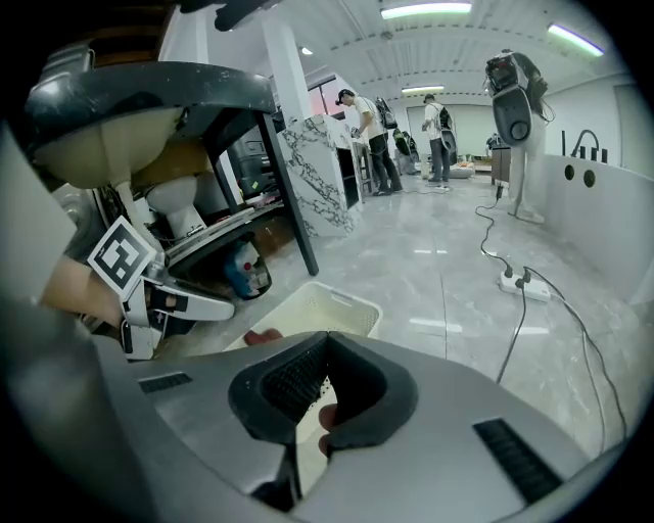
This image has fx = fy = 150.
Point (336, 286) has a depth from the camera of 65.1 centimeters.
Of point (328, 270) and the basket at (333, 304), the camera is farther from point (328, 270).
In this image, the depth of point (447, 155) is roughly 229.6 centimeters.
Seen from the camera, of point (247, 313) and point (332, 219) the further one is point (332, 219).
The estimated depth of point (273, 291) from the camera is 71.8 centimeters.
